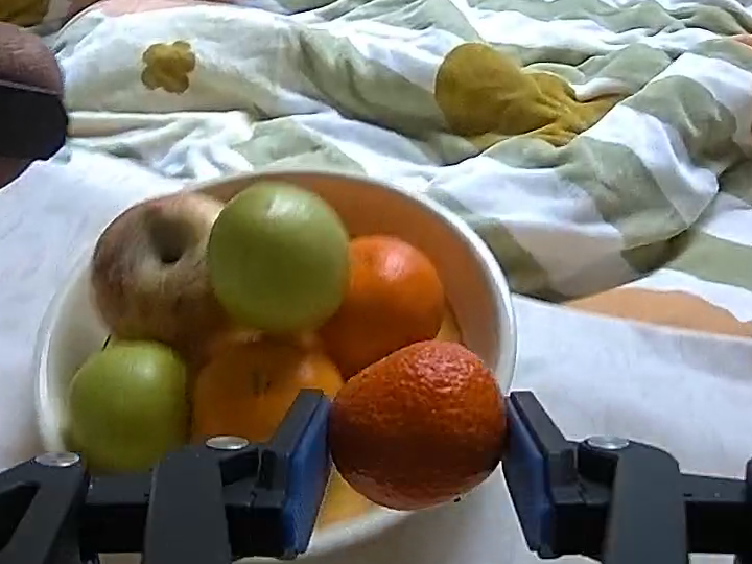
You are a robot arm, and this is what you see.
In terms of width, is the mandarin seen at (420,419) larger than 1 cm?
Yes
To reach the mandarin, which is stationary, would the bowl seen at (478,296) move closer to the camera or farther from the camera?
Closer
